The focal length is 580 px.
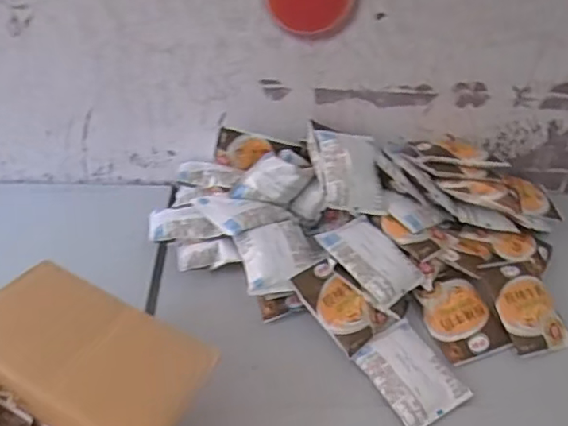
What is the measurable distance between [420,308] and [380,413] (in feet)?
0.542

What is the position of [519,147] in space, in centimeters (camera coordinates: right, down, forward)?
(38.1, -10.6, 92.9)

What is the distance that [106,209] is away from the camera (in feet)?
3.842

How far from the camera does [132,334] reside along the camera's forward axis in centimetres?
61.1

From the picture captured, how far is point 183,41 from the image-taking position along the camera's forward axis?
785 mm

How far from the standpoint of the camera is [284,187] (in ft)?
2.724

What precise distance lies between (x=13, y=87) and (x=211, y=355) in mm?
504

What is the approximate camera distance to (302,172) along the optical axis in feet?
2.799

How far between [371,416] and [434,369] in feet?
0.323

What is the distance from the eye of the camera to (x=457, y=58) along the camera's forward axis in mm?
817

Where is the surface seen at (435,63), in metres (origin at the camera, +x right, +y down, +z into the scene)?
(0.215, -0.212, 0.817)

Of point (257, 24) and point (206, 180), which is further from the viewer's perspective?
point (206, 180)

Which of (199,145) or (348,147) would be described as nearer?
(348,147)

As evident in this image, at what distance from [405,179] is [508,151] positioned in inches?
8.42

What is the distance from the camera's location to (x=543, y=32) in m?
0.791

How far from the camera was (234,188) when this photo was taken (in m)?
0.840

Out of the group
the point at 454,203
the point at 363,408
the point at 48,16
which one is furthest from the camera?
the point at 454,203

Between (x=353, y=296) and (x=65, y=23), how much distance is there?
52.1cm

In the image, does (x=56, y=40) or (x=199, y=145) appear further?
(x=199, y=145)

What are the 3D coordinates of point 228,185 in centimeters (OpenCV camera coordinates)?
(-8.2, -4.1, 86.4)

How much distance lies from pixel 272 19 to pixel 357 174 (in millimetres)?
237

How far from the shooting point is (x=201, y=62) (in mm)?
809

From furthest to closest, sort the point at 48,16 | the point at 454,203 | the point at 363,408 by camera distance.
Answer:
the point at 454,203 > the point at 48,16 > the point at 363,408
